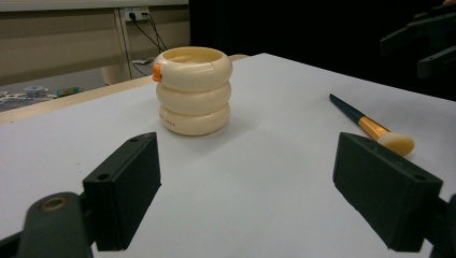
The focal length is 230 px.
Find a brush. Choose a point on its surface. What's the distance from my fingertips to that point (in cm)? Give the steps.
Where the fingertips would meet: at (247, 144), depth ≈ 11.4 cm
Brush: at (396, 142), depth ≈ 29.1 cm
Ahead = object depth - fingertip depth = 29.1 - 11.4 = 17.7 cm
Right of the fingertips ≈ 20.2 cm
Down from the fingertips ≈ 0.9 cm
Total distance = √(ahead² + right² + down²) = √(17.7² + 20.2² + 0.9²) = 26.9 cm
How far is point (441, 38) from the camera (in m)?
0.31
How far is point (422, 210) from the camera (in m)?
0.07
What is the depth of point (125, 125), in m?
0.34
